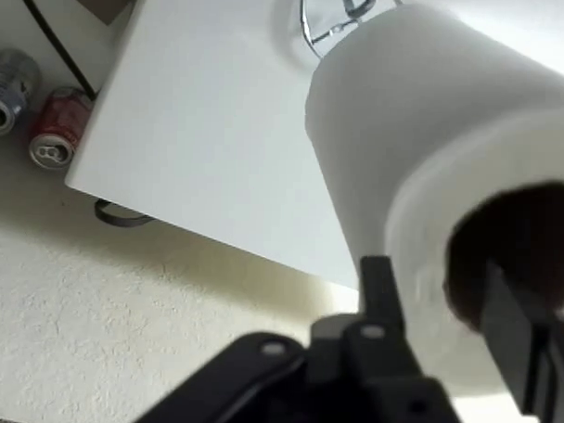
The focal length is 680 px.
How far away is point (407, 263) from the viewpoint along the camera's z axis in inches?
6.61

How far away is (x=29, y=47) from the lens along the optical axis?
2.842ft

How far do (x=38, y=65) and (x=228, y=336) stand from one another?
0.423m

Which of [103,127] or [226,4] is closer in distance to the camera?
[226,4]

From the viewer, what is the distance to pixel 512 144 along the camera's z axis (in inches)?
6.11

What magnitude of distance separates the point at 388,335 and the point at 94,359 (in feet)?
1.946

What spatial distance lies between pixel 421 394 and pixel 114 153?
557 millimetres

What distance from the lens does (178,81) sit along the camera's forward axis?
58.5 cm

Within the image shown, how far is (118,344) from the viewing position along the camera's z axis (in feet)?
2.282

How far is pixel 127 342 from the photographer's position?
0.702 meters

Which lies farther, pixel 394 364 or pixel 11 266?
pixel 11 266

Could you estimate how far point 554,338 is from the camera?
0.124m

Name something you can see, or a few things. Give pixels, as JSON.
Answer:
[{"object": "paper towel roll", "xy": [433, 96]}]

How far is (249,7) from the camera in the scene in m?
0.551

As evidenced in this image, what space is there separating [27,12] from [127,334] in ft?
1.358

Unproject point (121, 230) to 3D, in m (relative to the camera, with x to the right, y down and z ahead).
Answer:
(-0.191, 0.023, 0.820)

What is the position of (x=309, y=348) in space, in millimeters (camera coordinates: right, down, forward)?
(5, 26, 130)

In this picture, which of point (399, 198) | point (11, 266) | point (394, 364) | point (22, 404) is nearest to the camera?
point (394, 364)
